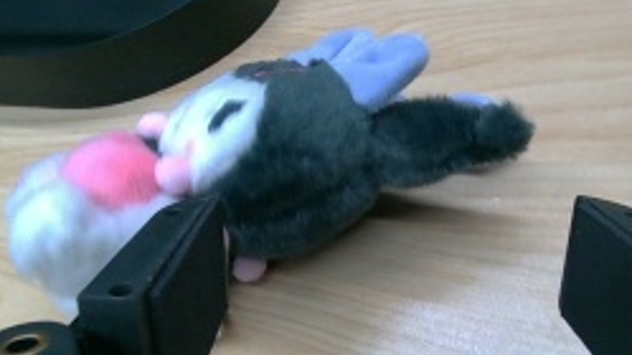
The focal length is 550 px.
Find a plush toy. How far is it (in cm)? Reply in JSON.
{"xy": [300, 135], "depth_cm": 13.8}
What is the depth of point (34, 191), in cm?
13.5
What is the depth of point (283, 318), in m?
0.157
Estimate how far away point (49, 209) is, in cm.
13.0
